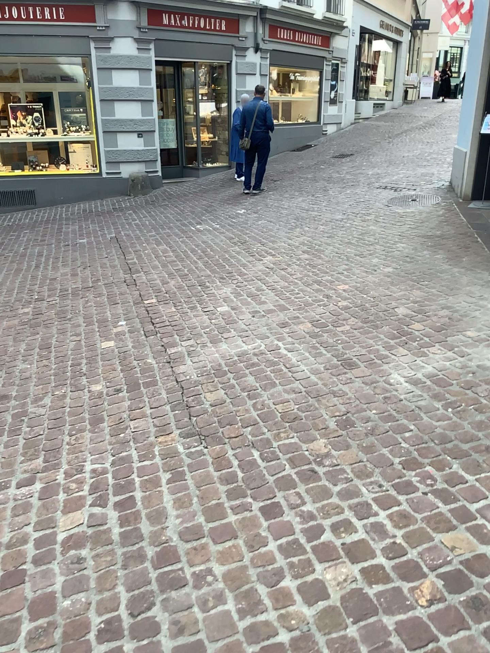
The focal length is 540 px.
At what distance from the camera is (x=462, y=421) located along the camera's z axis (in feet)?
8.28

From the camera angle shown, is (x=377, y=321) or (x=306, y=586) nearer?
(x=306, y=586)

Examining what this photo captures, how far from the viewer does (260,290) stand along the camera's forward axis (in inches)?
180

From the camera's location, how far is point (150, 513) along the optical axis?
2.15 m

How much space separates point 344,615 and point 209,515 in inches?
25.9

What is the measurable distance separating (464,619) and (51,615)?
1.29 metres

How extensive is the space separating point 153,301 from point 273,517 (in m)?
2.86

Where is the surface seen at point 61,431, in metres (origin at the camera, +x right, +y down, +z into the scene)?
(-0.95, 0.58, 2.84)

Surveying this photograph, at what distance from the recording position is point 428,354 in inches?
126

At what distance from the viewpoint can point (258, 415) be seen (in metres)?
2.75

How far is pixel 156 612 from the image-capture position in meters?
1.73

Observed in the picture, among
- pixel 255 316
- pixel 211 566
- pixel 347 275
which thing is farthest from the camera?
pixel 347 275

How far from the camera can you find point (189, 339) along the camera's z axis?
12.4 ft

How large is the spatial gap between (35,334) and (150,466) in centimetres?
226

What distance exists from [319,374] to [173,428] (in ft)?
2.93

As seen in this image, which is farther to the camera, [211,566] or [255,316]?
[255,316]

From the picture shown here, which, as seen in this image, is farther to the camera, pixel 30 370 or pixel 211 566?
pixel 30 370

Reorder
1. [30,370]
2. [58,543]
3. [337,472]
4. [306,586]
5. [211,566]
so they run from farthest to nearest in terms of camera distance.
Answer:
[30,370] → [337,472] → [58,543] → [211,566] → [306,586]

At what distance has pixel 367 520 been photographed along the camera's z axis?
198cm

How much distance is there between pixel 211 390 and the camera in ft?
10.0

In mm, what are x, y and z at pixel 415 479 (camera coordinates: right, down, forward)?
(685, 638, 2160)

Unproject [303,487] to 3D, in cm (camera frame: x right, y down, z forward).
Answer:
(24, 68, 219)

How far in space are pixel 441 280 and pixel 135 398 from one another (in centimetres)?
269
